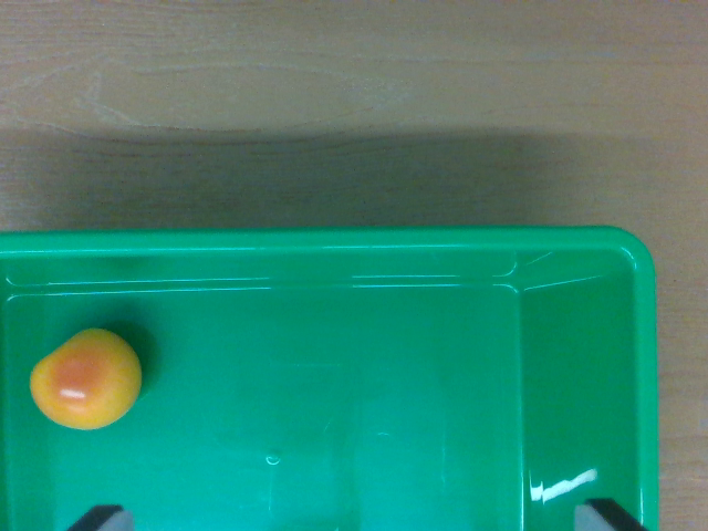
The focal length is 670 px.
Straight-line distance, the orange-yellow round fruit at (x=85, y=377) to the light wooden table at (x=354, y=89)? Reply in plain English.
The vector from the orange-yellow round fruit at (x=85, y=377) to the light wooden table at (x=354, y=89) has a length of 0.250 m.
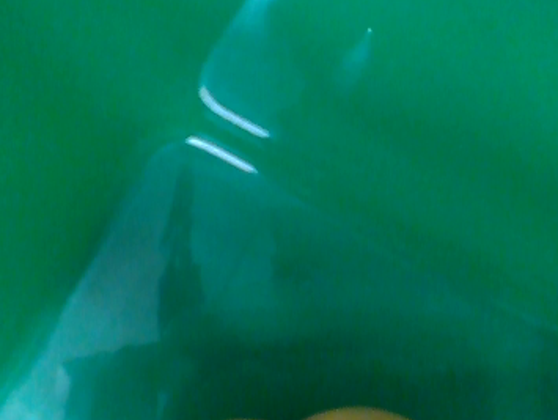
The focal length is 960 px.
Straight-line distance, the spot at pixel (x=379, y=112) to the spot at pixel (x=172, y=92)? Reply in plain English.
The vector from the spot at pixel (x=379, y=112) to the spot at pixel (x=172, y=92) has a length of 0.037 m.
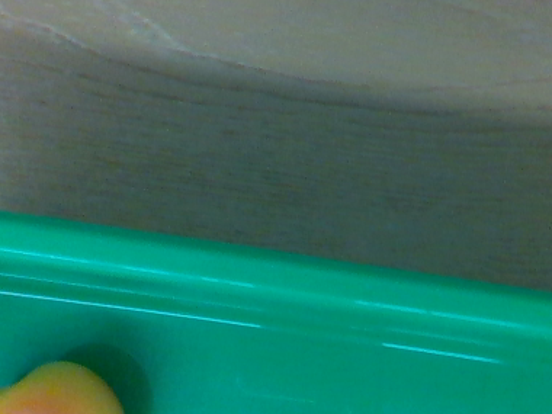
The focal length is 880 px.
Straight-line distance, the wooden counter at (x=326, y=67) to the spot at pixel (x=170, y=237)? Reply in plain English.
The vector from the wooden counter at (x=326, y=67) to the spot at pixel (x=170, y=237) has a length of 0.154 m.
